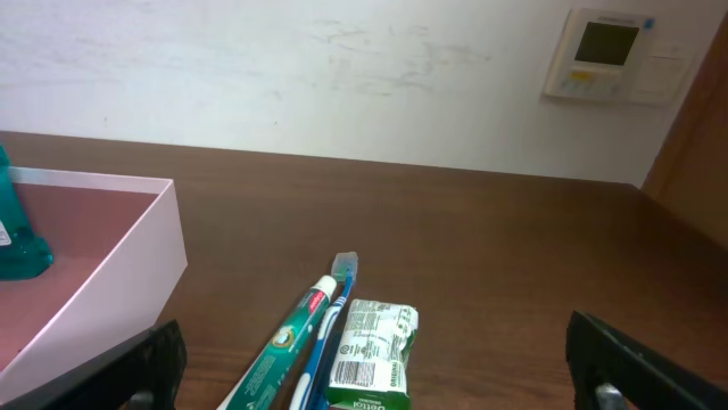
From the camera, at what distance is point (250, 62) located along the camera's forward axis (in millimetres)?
544

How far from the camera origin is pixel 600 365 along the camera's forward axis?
7.4 centimetres

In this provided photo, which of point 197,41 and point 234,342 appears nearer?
point 234,342

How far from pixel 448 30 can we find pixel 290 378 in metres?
0.499

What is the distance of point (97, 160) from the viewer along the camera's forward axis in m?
0.528

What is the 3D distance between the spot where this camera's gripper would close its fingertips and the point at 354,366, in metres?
0.166

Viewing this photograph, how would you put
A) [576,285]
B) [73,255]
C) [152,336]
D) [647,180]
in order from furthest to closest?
[647,180] → [576,285] → [73,255] → [152,336]

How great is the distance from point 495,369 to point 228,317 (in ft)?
0.734

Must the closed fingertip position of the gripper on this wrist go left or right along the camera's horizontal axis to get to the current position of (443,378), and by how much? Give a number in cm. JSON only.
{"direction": "right", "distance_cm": 6.3}

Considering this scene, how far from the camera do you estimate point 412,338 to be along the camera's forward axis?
0.278m

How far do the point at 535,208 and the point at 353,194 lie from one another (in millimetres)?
272

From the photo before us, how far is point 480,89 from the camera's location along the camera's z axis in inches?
22.85

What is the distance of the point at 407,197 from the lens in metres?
0.534

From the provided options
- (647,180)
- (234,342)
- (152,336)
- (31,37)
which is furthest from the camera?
(647,180)

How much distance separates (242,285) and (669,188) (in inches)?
28.09

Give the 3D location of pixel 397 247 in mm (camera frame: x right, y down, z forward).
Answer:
(42, 51, 424)

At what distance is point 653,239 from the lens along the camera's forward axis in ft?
1.677

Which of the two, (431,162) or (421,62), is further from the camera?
(431,162)

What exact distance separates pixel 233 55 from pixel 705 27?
2.307 ft

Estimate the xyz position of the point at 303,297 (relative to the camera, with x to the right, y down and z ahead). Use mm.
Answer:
(-49, 80, 313)

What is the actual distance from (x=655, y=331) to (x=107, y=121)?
763 millimetres

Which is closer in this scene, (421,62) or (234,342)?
(234,342)

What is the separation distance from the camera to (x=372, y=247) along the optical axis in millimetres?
419

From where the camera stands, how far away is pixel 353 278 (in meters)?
0.350

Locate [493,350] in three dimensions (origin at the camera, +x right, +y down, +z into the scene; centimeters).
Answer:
(11.2, 12.4, 31.1)

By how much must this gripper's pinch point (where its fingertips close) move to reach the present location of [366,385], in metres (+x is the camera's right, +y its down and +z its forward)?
(0.004, 0.080, 0.138)

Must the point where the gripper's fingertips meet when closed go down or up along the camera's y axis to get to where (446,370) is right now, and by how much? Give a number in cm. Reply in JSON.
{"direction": "down", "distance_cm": 9.6}
